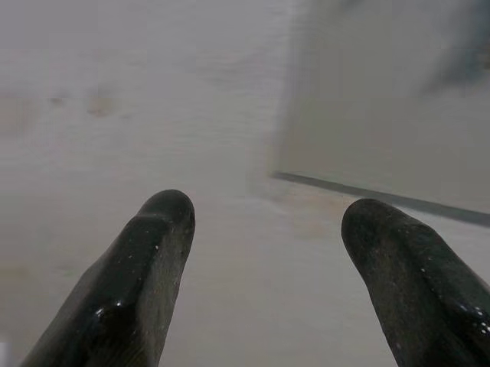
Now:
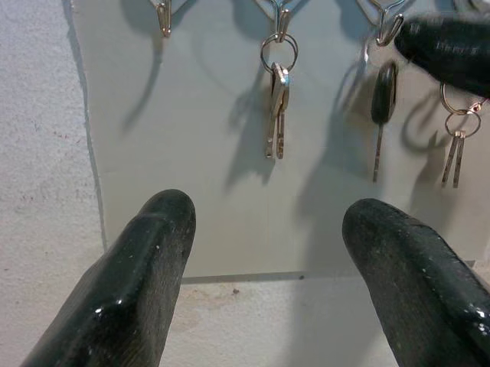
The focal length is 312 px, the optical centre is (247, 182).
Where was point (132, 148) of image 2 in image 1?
[320, 49]
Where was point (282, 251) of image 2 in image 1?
[443, 200]
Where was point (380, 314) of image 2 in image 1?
on the gripper
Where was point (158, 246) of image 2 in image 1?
on the gripper
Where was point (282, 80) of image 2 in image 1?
out of view
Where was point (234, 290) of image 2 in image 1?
hidden
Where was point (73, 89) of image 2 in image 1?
out of view
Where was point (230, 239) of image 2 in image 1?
[389, 172]
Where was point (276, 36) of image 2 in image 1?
out of view
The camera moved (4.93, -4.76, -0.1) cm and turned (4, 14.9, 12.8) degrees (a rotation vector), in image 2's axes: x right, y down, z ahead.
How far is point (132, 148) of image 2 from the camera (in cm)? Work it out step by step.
In image 1: (320, 49)
Lens distortion: small
Without the rotation = (320, 49) rotated by (-4, -14.9, -12.8) degrees = (210, 72)
Shift in x = 210 - 132 = 78 px
Pixels from centre = 210 - 247 = -37 px
Depth = (focal length * move right - pixels from centre * move ahead) / shift = (312 * 4.93 - (-37) * (-0.1)) / 78 = (1538.16 - 3.7) / 78 = 1534.46 / 78 = 19.7 cm
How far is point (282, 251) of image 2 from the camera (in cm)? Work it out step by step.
In image 1: (443, 200)
Lens distortion: small
Without the rotation = (443, 200) rotated by (-4, -14.9, -12.8) degrees = (346, 188)
Shift in x = 346 - 282 = 64 px
Pixels from centre = 346 - 247 = 99 px
Depth = (focal length * move right - pixels from centre * move ahead) / shift = (312 * 4.93 - 99 * (-0.1)) / 64 = (1538.16 - (-9.9)) / 64 = 1548.06 / 64 = 24.2 cm
